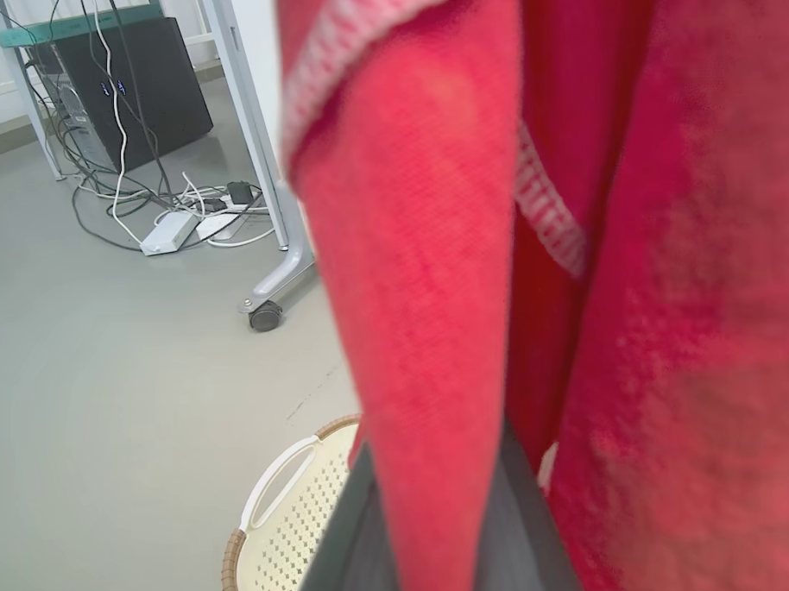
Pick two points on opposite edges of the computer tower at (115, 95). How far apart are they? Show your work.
Physical span ≈ 54.4 cm
Edge pixels: (57, 116), (193, 68)
Span in the image = √((193 − 57)² + (116 − 68)²) = 144 px
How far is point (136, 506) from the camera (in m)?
0.571
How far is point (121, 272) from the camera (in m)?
1.029
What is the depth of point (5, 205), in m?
1.393
